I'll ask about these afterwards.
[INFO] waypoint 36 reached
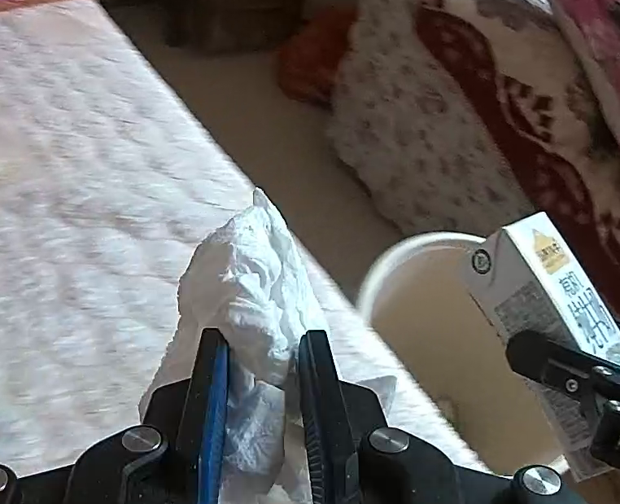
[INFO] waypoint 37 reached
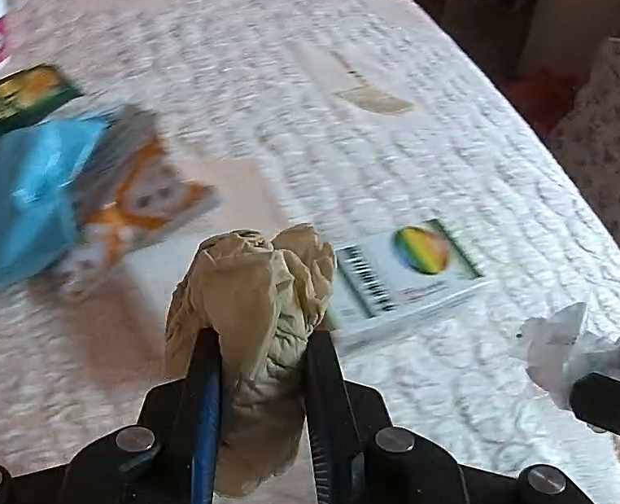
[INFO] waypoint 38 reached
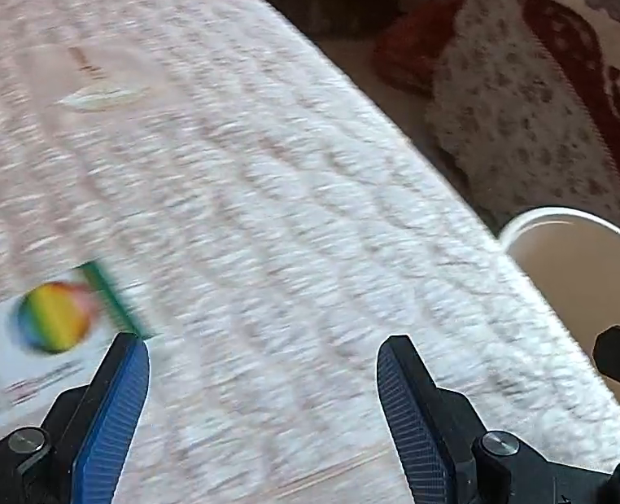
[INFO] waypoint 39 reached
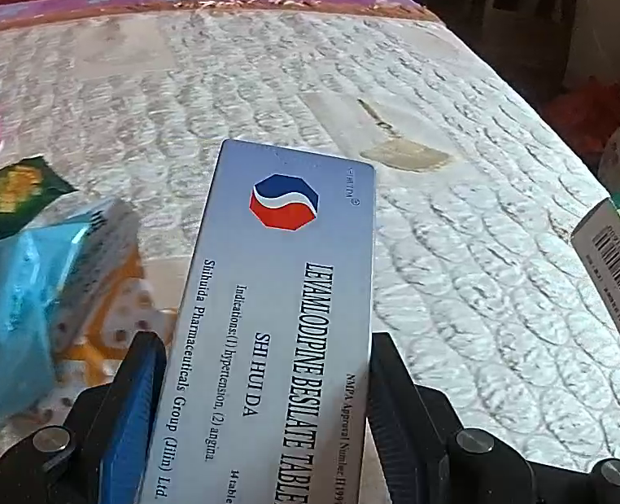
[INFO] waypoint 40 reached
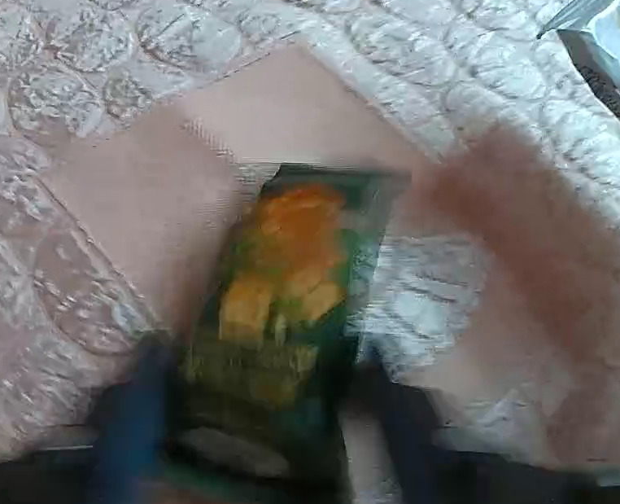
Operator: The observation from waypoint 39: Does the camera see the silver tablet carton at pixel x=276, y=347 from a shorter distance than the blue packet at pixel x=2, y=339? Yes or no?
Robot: yes
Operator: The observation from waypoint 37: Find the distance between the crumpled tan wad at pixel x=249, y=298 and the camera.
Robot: 11.2cm from the camera.
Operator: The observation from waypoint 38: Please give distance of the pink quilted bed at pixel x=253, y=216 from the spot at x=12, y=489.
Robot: roughly 21.1cm
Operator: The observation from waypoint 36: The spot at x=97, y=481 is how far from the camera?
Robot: Its depth is about 6.3cm.
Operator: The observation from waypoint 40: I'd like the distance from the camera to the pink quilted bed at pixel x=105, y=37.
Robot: It's 16.1cm away.
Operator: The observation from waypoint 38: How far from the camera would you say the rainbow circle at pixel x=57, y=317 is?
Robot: The rainbow circle at pixel x=57, y=317 sits about 16.9cm away.
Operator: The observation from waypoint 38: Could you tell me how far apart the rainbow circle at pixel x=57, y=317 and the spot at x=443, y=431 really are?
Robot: The distance is about 14.6cm.
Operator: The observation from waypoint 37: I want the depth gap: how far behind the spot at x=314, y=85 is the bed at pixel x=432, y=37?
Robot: It's 16.2cm farther away.
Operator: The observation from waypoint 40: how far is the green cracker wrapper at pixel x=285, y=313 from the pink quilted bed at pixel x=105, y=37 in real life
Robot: Just about 13.0cm.
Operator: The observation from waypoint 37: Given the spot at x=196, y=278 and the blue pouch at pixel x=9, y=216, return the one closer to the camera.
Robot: The spot at x=196, y=278 is closest.
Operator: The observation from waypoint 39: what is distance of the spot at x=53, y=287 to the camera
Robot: 21.3cm from the camera.
